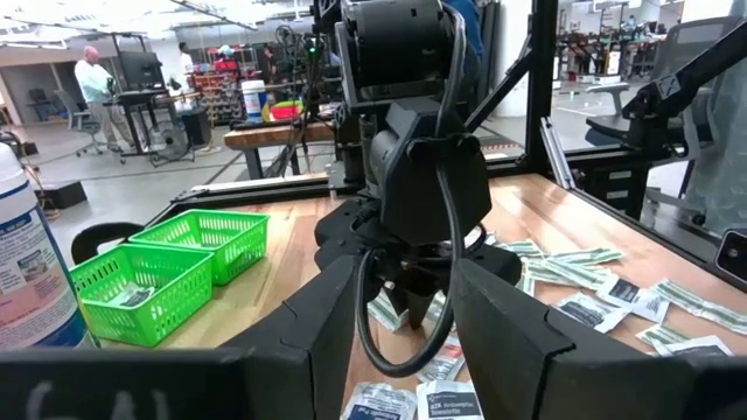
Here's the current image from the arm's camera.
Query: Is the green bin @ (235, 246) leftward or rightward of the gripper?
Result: Left.
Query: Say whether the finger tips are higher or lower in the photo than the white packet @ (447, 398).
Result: Higher.
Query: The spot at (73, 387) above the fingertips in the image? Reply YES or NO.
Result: NO.
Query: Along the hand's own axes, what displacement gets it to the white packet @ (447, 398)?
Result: Right 4.4cm, then down 17.4cm, then forward 12.5cm.
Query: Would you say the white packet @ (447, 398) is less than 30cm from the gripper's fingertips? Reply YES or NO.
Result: YES.
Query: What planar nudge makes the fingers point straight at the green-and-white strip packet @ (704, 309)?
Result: Right 29.7cm, then down 14.9cm.
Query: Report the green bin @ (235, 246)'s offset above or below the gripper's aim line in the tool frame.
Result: Down 14.7cm.
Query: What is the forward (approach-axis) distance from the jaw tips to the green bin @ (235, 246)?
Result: 33.9cm.
